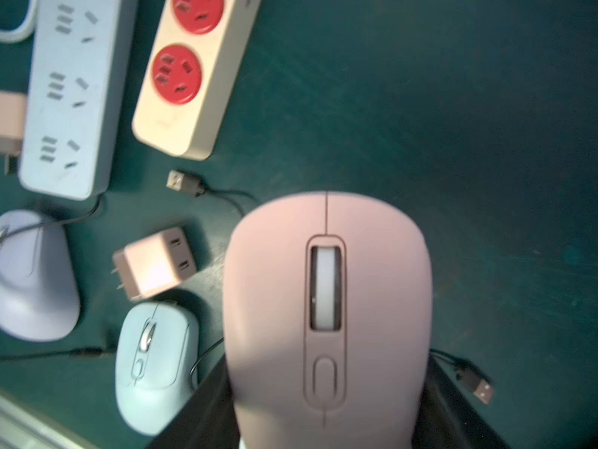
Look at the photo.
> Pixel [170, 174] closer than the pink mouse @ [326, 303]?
no
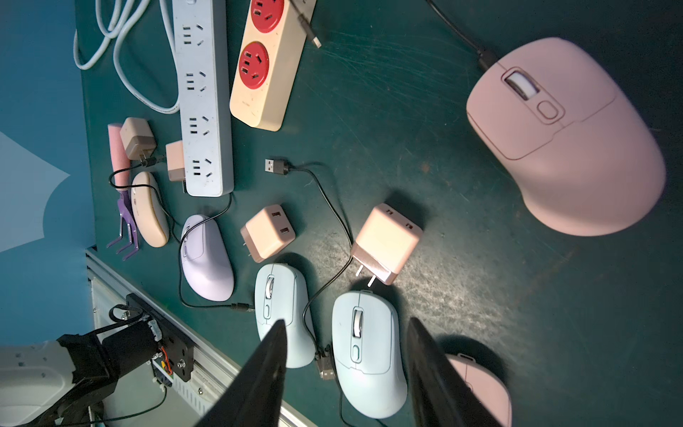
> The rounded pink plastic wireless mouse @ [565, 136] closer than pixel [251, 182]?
yes
